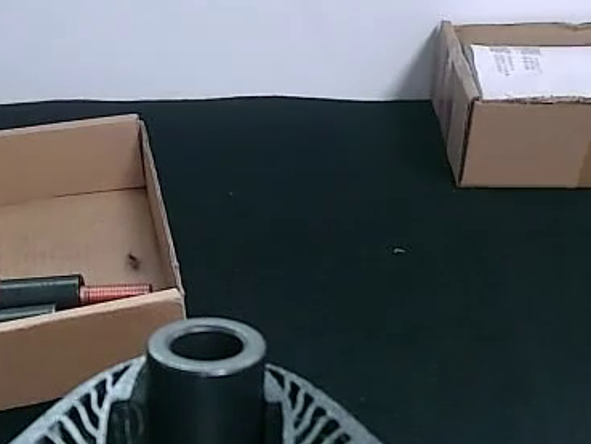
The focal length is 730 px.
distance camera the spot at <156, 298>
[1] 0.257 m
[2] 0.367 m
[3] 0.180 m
[1]
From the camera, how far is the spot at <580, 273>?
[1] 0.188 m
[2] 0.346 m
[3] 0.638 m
[2]
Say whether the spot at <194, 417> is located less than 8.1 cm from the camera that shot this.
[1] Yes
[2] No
[2]
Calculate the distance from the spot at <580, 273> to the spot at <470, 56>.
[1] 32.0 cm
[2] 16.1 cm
[2]
